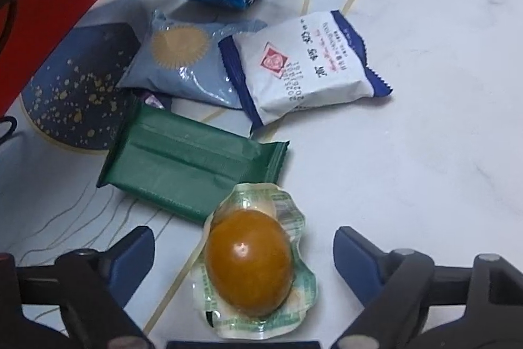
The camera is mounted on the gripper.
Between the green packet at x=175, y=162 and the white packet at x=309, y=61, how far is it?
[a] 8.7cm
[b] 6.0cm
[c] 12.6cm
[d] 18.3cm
[a] 8.7cm
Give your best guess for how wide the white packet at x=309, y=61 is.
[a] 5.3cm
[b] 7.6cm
[b] 7.6cm
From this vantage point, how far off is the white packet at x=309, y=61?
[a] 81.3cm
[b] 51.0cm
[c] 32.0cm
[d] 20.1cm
[d] 20.1cm
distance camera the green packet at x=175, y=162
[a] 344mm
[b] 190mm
[b] 190mm
